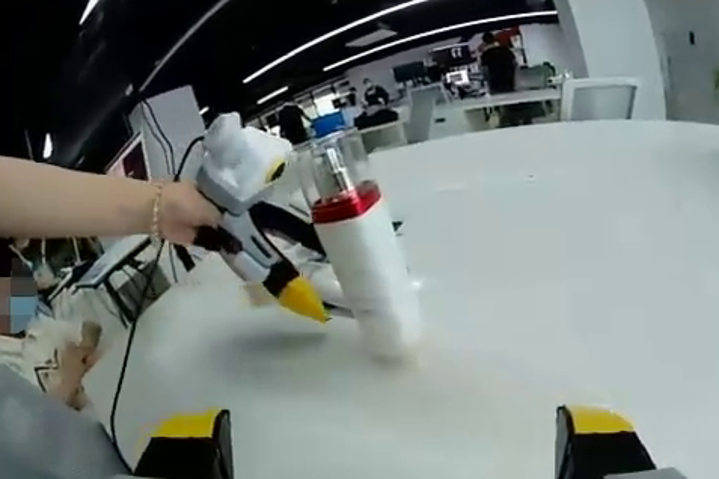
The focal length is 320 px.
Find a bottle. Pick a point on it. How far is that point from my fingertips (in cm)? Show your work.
Where the fingertips would meet: pixel (420, 402), depth ≈ 12.8 cm
Bottle: pixel (348, 210), depth ≈ 18.0 cm
Ahead = object depth - fingertip depth = 18.0 - 12.8 = 5.2 cm
Right of the fingertips ≈ -3.7 cm
Down from the fingertips ≈ -9.1 cm
Straight-line distance = √(ahead² + right² + down²) = √(5.2² + (-3.7)² + (-9.1)²) = 11.1 cm
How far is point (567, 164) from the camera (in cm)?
50.4
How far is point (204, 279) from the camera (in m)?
0.56
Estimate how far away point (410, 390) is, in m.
0.21
